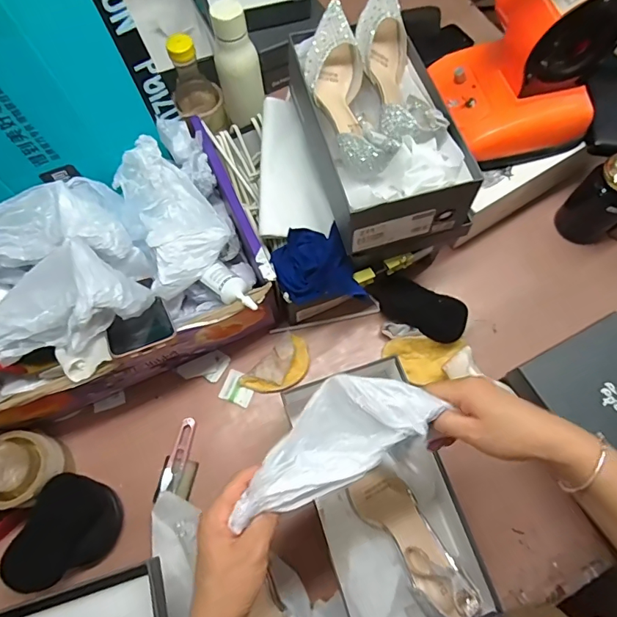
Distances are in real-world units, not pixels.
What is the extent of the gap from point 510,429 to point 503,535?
0.271 metres

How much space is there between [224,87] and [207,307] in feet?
1.170

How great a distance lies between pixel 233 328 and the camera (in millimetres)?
605

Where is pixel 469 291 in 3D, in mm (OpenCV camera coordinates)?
(250, -27, 684)

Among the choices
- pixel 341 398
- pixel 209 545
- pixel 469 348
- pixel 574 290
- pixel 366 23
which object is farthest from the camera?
pixel 574 290

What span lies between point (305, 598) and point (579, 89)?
2.440 feet

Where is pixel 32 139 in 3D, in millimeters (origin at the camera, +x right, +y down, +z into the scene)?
(-348, -214, 558)

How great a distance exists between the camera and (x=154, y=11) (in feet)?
2.909

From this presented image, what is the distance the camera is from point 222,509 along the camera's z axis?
371 millimetres

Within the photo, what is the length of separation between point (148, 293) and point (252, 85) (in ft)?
1.250

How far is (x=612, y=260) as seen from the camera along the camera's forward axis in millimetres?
708

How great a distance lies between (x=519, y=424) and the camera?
1.246 ft

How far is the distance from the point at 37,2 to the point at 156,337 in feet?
1.244

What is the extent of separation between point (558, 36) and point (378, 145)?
264 millimetres

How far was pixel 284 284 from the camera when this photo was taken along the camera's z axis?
58.5 cm

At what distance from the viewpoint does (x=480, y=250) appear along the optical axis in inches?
27.16

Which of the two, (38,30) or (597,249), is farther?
(597,249)

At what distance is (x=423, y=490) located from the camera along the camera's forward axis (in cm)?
55.3

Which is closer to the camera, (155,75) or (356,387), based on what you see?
(356,387)

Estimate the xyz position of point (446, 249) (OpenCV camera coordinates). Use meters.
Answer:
(0.221, -0.096, 0.705)

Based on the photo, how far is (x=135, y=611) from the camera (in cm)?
53.4

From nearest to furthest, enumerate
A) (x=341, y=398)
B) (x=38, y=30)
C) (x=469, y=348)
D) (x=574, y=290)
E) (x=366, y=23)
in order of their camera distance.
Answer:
(x=341, y=398) → (x=38, y=30) → (x=366, y=23) → (x=469, y=348) → (x=574, y=290)

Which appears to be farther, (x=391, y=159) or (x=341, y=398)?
(x=391, y=159)
